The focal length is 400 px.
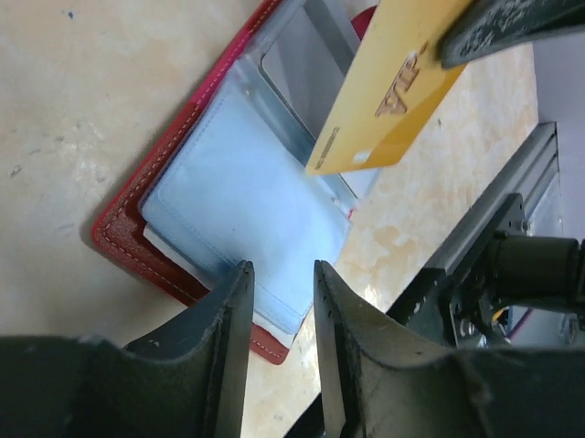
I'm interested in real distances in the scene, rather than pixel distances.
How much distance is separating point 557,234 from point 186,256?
1.979 ft

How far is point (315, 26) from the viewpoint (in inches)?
6.60

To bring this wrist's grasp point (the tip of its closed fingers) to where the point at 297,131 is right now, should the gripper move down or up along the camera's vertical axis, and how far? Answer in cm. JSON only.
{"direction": "up", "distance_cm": 5.6}

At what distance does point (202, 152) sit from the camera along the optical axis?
0.137 meters

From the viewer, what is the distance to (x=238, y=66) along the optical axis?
0.148m

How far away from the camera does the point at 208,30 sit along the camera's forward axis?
0.147 m

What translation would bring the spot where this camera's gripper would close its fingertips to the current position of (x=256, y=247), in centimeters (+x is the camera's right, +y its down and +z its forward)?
(-1.0, -0.8, 0.7)

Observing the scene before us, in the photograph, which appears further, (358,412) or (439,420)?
(358,412)

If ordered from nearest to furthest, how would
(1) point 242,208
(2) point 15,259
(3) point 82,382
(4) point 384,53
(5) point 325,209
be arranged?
(3) point 82,382, (2) point 15,259, (4) point 384,53, (1) point 242,208, (5) point 325,209

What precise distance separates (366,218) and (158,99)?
0.134 metres

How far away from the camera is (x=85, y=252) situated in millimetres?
117

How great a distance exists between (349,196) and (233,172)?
0.068 meters

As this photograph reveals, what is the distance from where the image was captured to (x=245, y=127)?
150mm

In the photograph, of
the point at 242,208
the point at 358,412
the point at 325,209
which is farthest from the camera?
the point at 325,209

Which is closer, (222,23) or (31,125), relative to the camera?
(31,125)

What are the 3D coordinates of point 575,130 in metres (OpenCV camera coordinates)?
(0.387, -0.122, 0.546)

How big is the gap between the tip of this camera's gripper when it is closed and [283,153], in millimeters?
49

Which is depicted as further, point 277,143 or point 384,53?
point 277,143

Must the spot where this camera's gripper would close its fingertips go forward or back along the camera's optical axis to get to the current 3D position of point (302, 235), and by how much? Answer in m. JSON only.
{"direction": "forward", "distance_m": 0.025}

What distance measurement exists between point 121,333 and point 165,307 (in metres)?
0.017

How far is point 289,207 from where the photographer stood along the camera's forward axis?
0.550 feet

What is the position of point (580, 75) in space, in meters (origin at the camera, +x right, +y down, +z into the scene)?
(0.372, -0.186, 0.515)

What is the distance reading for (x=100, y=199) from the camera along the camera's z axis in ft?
0.393

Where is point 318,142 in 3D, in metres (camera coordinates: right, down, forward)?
(0.010, -0.029, 0.150)

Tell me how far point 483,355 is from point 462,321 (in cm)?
30.4

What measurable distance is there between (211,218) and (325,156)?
5.2 centimetres

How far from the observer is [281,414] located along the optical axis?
181mm
